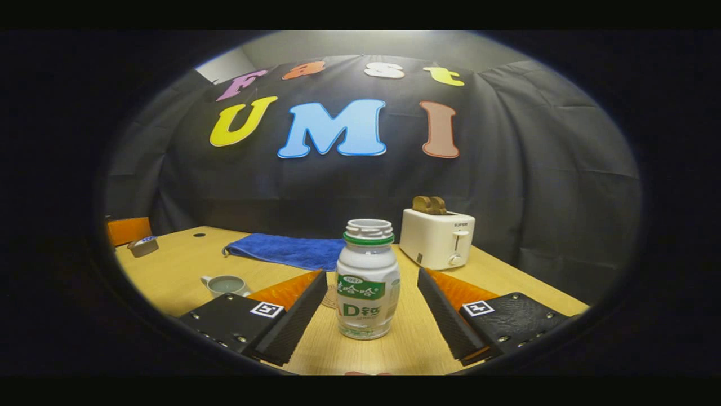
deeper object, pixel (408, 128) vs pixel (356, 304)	pixel (408, 128)
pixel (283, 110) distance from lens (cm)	47
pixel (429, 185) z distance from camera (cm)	53
